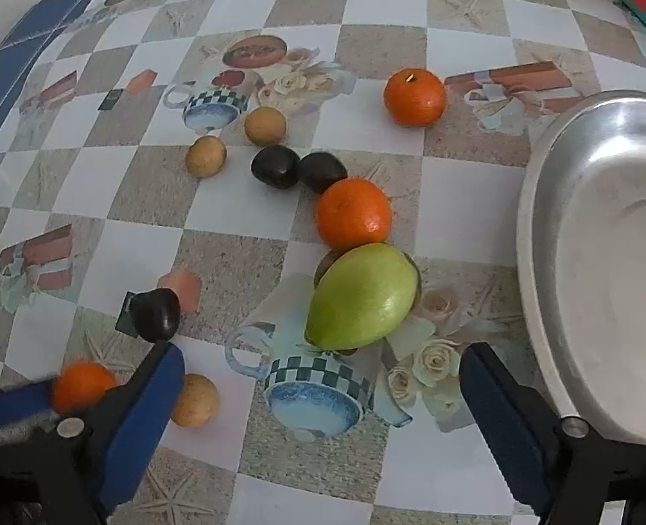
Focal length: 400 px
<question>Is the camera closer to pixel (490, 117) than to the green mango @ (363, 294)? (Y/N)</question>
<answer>N</answer>
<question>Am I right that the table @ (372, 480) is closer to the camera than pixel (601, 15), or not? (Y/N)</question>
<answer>Y</answer>
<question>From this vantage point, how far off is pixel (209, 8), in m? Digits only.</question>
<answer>0.309</answer>
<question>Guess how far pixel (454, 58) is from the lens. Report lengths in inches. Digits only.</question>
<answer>9.4</answer>
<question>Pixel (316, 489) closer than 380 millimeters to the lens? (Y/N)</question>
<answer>Y</answer>
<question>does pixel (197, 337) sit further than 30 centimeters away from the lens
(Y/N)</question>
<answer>N</answer>
